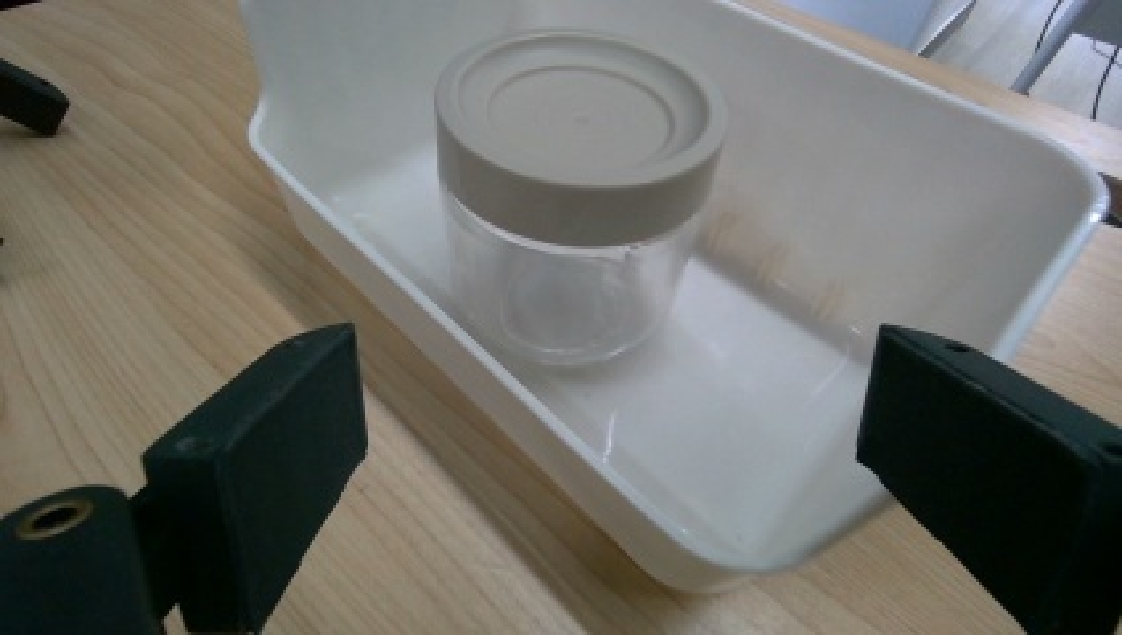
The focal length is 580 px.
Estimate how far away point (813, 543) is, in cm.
11.6
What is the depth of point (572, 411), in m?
0.195
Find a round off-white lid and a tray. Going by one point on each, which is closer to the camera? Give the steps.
Round off-white lid: at (583, 123), depth ≈ 15.9 cm
Tray: at (901, 212), depth ≈ 18.9 cm
Compare the depths: 15.9 < 18.9
Answer: round off-white lid
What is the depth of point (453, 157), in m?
0.144
